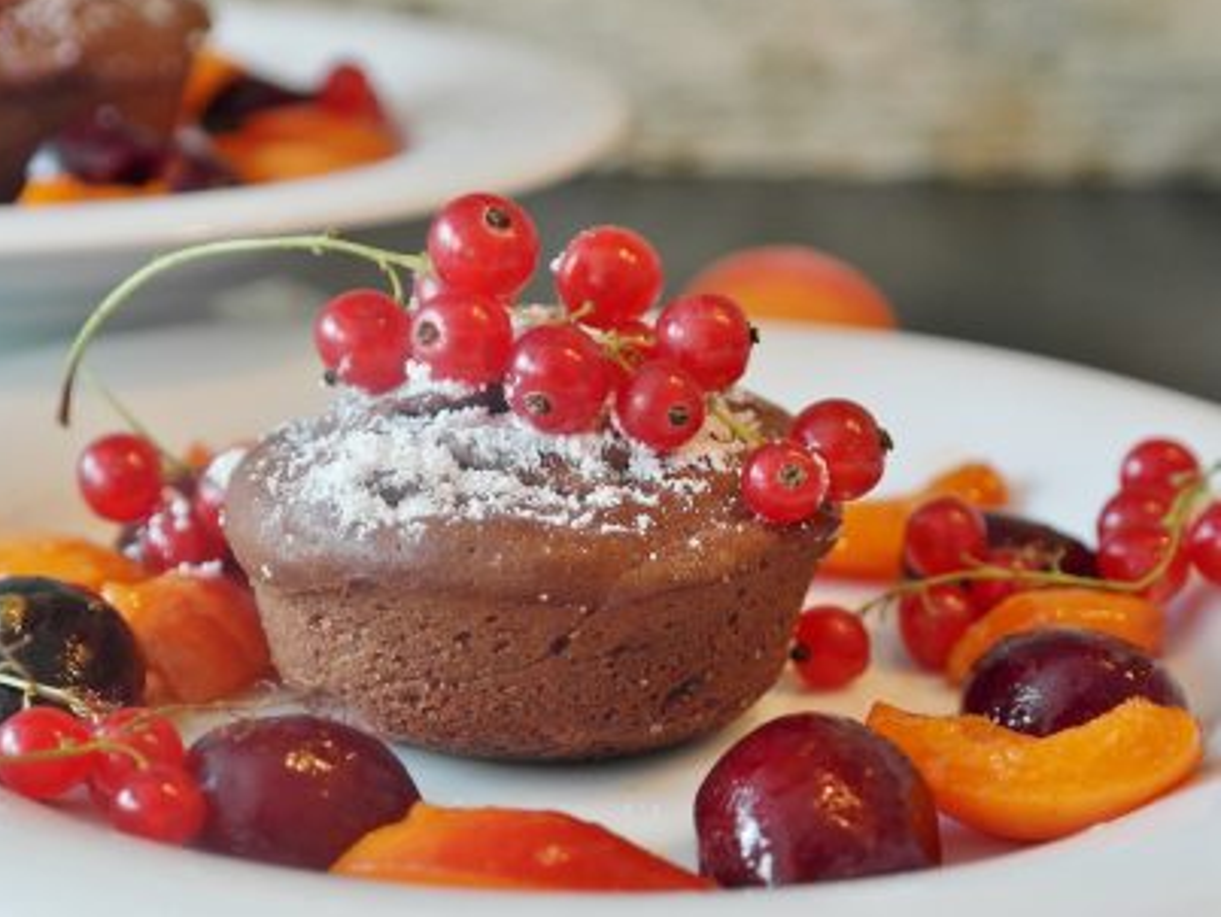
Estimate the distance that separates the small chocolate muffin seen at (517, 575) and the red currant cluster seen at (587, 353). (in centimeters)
2.7
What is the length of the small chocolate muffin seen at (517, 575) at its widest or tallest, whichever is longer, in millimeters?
67
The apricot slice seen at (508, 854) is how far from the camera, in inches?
15.2
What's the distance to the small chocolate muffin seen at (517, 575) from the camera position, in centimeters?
41.8
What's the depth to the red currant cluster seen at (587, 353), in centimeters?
42.2
